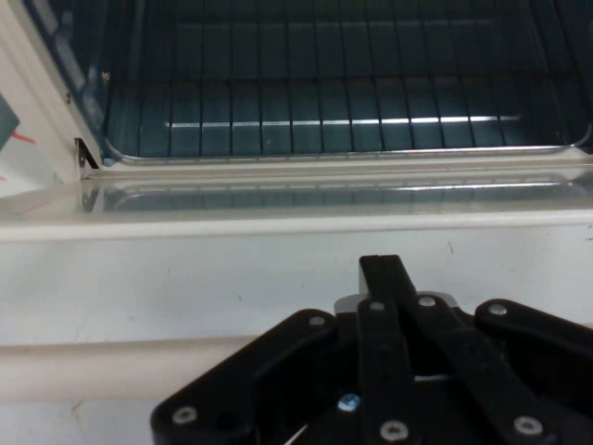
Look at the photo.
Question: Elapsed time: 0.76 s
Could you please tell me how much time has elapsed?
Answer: 0.76 s

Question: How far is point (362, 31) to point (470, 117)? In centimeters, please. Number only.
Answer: 13.1

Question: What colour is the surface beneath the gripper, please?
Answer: White

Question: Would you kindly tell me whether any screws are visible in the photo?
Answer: Yes, several screws are visible.

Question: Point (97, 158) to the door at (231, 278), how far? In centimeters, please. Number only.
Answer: 13.5

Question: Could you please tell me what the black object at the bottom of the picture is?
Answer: A robot gripper

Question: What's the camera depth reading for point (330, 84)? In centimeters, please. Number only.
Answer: 50.2

